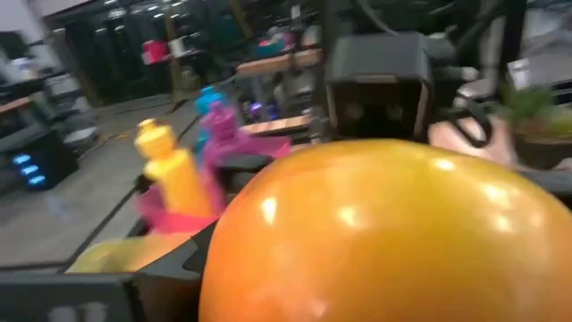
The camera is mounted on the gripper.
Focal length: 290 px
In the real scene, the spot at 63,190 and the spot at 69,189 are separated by 0.06 m, point to point.
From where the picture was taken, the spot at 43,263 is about 1.95 m away.
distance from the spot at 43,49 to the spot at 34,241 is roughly 2.41 m
